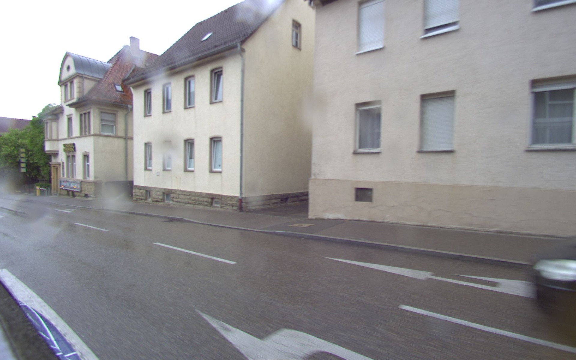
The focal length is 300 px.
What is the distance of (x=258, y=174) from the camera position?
13.1m

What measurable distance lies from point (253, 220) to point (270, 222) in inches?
32.6

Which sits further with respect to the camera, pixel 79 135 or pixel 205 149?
pixel 79 135

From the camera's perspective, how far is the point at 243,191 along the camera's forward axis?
1253 centimetres

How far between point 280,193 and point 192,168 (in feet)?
15.5

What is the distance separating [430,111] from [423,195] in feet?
7.25

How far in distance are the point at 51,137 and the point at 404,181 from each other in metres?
32.6

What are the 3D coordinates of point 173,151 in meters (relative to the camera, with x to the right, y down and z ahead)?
(-5.84, -1.41, 15.85)

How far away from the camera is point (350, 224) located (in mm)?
9203

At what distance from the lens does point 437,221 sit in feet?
25.6

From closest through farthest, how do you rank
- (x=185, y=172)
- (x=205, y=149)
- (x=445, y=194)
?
(x=445, y=194) < (x=205, y=149) < (x=185, y=172)

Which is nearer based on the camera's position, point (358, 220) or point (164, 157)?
point (358, 220)

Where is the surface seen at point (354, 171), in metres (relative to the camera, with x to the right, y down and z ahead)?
(2.22, -0.23, 9.31)

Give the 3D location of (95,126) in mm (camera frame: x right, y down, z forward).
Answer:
(-14477, -3912, 23024)

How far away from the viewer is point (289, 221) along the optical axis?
33.3 feet

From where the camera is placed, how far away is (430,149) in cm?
807

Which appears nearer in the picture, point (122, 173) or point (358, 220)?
point (358, 220)

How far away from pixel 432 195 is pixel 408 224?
3.27ft

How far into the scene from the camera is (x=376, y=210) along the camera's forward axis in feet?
29.0

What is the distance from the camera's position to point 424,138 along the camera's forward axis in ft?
26.8

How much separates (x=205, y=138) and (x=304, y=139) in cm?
510

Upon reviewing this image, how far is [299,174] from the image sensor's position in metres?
15.5

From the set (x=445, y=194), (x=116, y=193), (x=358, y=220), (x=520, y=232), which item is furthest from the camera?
(x=116, y=193)
